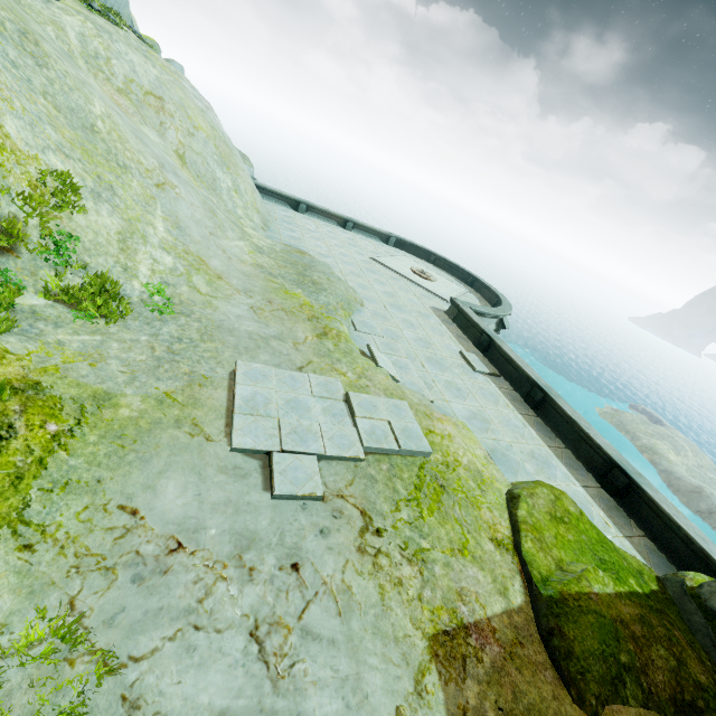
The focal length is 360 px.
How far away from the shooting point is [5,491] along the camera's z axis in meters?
3.84

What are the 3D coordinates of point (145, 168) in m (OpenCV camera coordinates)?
(-6.22, -5.56, 10.50)

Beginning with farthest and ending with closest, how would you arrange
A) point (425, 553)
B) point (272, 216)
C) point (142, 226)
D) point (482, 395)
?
point (272, 216) → point (482, 395) → point (142, 226) → point (425, 553)

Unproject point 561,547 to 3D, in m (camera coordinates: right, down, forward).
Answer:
(3.78, 3.53, 6.66)

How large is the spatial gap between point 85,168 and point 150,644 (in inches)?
380

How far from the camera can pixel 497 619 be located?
5148mm

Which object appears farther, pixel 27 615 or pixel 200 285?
pixel 200 285

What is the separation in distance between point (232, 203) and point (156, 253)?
30.2ft

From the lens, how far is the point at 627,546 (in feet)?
28.6

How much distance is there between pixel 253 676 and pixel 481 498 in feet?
16.4

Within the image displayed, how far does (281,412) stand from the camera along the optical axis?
22.2 feet

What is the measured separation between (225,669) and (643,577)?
7782mm

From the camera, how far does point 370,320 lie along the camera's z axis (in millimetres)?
13734

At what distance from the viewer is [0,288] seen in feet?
20.3

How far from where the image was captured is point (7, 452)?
4.06 meters

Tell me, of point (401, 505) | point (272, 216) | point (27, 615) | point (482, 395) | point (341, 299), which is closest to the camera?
point (27, 615)

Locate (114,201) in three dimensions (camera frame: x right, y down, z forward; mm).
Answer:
(-5899, -3784, 8680)

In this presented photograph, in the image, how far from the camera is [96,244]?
7797 mm

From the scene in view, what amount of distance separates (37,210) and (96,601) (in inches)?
286

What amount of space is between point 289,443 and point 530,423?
934cm

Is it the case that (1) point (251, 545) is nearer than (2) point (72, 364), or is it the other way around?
(1) point (251, 545)

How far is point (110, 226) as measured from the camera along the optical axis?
325 inches

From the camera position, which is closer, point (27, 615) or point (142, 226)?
point (27, 615)
